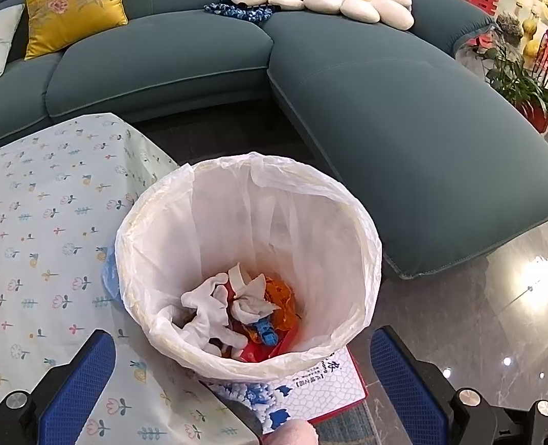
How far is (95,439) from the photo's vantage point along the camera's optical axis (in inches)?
7.53

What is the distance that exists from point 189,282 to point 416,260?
13.97 inches

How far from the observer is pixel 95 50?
77.8 centimetres

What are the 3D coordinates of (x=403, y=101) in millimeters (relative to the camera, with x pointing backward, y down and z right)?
(-611, -261, 282)

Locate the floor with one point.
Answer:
(522, 310)

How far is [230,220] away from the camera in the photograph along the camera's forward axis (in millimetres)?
423

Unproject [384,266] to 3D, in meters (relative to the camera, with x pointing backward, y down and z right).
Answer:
(-0.521, 0.073, 0.191)

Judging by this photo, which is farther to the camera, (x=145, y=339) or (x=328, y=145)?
(x=328, y=145)

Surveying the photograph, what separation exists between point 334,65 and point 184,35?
0.46 metres

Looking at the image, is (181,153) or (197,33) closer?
(197,33)

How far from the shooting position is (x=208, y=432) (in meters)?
0.25

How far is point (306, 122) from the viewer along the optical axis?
0.71 metres

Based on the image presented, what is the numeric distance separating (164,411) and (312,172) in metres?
0.29

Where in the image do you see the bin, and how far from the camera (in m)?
(349, 228), 0.339 m

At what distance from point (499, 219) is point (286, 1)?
1.07 metres

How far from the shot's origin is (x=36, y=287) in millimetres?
272

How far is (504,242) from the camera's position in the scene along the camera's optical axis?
54.4 cm

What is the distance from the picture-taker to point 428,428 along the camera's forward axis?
0.224ft

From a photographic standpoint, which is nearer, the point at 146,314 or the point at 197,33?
the point at 146,314
